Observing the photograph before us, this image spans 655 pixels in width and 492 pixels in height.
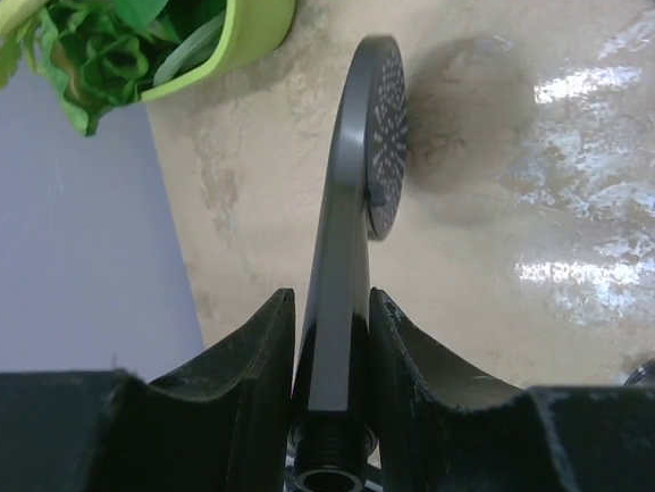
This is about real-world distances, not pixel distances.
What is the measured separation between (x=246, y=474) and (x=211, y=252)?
52.8 centimetres

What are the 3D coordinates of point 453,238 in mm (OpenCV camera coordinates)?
(89, -6, 313)

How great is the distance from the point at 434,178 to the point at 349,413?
0.230 meters

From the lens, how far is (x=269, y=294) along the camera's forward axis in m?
0.502

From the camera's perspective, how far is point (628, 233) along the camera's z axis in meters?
0.234

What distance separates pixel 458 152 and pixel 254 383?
256 millimetres

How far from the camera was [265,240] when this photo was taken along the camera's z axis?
0.482m

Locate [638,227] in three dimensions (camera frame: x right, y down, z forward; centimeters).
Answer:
(16.4, -1.0, 23.0)

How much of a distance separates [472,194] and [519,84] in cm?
7.3

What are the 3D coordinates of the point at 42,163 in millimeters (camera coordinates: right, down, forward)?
(-350, -102, 551)

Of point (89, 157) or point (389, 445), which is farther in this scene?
point (89, 157)

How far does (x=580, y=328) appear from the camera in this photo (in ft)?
0.868

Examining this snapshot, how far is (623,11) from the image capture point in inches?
8.38

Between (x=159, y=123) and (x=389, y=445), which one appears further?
(x=159, y=123)

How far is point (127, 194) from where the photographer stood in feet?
2.019

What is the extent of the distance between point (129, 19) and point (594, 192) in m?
0.353

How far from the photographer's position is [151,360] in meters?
0.638

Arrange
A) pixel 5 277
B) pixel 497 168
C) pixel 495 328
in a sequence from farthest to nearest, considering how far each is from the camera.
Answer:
pixel 5 277 > pixel 495 328 > pixel 497 168

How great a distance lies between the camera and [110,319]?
0.602 m

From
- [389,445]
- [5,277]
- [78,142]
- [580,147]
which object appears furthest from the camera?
[78,142]

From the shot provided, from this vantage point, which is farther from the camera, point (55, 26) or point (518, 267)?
point (55, 26)

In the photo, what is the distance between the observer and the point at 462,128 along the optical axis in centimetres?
28.8

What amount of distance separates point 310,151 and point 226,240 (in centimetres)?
19.5
